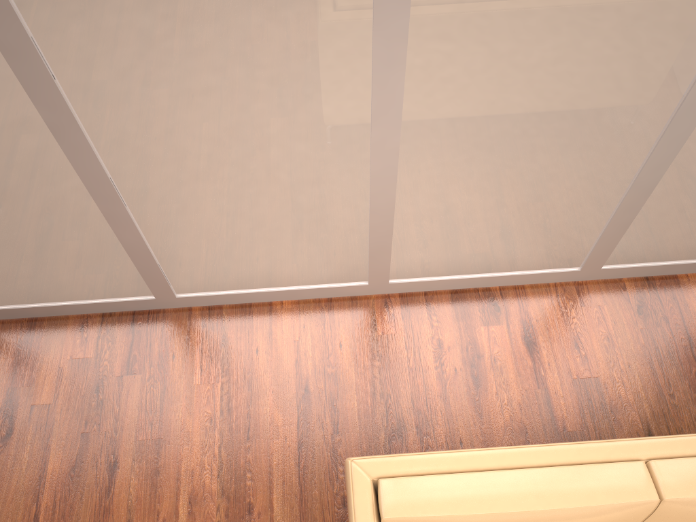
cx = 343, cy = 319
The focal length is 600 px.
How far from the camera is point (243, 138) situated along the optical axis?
6.53 feet

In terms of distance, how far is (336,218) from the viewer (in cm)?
241

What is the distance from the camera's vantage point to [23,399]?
9.13 ft

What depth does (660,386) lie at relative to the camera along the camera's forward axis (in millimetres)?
2730

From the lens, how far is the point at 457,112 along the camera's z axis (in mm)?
1943

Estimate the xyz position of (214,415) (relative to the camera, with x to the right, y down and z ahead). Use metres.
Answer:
(-0.59, 0.44, 2.72)

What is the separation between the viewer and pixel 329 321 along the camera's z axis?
293 cm

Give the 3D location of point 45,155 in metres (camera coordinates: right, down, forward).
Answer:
(-0.99, -0.55, 2.00)

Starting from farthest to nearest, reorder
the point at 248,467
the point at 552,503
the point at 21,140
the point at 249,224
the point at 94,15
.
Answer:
the point at 248,467 → the point at 249,224 → the point at 21,140 → the point at 552,503 → the point at 94,15

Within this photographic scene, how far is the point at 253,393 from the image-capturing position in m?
2.77

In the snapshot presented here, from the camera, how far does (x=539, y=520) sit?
5.63ft

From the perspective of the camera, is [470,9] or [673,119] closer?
[470,9]

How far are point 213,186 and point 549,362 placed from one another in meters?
1.70

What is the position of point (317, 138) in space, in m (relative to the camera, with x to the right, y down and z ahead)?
(-0.09, -0.61, 2.01)

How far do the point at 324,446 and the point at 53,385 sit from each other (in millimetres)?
1313

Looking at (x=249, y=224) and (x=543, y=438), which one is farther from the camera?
(x=543, y=438)

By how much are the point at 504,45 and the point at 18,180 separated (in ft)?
5.48

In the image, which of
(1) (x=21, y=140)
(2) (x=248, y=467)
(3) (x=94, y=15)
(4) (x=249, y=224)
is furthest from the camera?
(2) (x=248, y=467)

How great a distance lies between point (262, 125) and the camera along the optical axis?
194 centimetres

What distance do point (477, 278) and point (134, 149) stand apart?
165 cm

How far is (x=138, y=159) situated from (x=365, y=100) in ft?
2.61

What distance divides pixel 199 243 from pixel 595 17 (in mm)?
1631

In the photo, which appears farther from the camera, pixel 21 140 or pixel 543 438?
pixel 543 438
